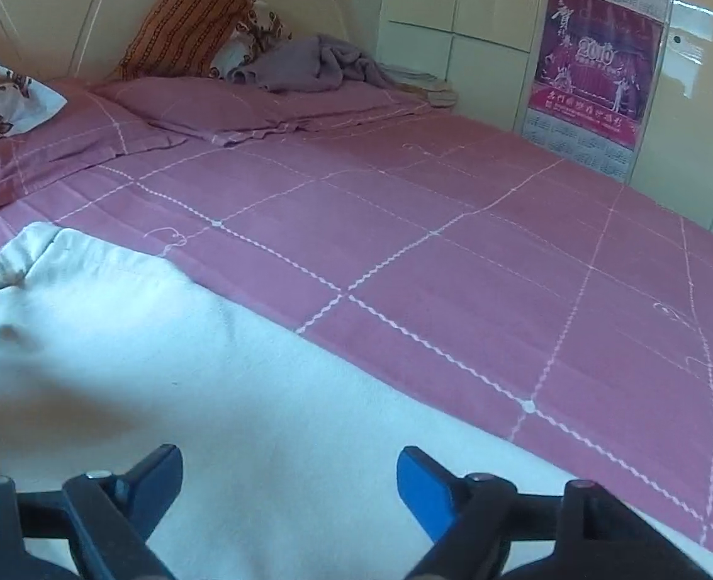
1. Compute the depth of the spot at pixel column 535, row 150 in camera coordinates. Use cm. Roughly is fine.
Roughly 96 centimetres from the viewpoint.
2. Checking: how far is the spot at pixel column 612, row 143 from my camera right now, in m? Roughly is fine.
The spot at pixel column 612, row 143 sits about 1.32 metres away.
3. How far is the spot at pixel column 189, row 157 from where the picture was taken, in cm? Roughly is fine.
The spot at pixel column 189, row 157 sits about 55 centimetres away.
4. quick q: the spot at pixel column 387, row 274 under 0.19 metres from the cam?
No
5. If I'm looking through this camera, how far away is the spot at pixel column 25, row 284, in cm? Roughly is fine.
About 30 centimetres from the camera.
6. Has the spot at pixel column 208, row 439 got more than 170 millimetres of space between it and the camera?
Yes
